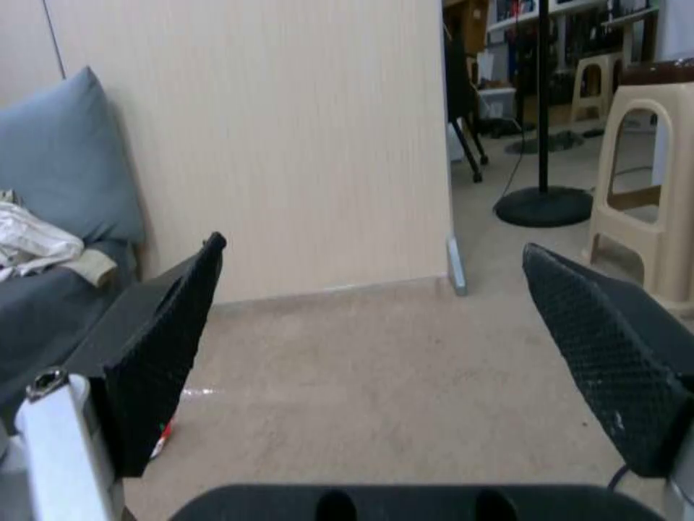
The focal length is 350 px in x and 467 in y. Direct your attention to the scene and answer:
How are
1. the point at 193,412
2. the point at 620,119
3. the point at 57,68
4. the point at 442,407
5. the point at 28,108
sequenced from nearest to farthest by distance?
the point at 442,407, the point at 193,412, the point at 620,119, the point at 28,108, the point at 57,68

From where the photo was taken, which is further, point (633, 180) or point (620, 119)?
point (633, 180)

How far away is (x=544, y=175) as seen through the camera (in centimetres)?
156.7

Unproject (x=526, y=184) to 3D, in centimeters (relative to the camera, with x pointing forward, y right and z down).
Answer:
(196.1, 97.8, -30.3)

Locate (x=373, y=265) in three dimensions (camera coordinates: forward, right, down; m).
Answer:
(1.261, 0.081, 0.022)

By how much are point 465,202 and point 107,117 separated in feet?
5.26

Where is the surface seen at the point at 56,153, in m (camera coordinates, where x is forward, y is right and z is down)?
(1.112, -0.945, -0.250)

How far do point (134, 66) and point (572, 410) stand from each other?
1444 mm

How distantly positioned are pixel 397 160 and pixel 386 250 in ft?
0.78

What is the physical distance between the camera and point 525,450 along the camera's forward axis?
2.107ft

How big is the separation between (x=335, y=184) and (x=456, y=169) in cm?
159.6

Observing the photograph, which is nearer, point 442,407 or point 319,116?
point 442,407

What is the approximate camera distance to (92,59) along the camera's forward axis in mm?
1176

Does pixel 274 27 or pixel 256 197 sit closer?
pixel 274 27

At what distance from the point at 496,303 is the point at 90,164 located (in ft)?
4.38

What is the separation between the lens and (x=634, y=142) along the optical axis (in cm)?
231.8

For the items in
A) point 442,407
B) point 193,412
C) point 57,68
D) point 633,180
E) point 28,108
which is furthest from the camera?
point 633,180

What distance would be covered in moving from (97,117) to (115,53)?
0.577ft

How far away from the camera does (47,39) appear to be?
1185mm

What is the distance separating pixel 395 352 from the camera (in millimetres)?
950

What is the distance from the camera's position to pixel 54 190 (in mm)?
1132

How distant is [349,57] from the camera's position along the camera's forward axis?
1.10 metres

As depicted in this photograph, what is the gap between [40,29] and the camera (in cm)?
117.9
